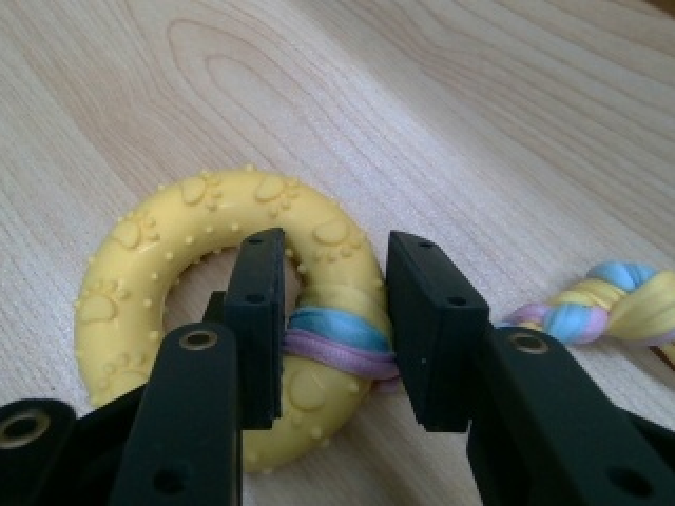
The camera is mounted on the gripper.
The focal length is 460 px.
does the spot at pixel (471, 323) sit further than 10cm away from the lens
No.
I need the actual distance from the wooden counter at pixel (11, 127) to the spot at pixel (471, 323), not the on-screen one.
I get 14.7cm.
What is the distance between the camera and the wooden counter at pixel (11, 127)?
That's 13.6cm.
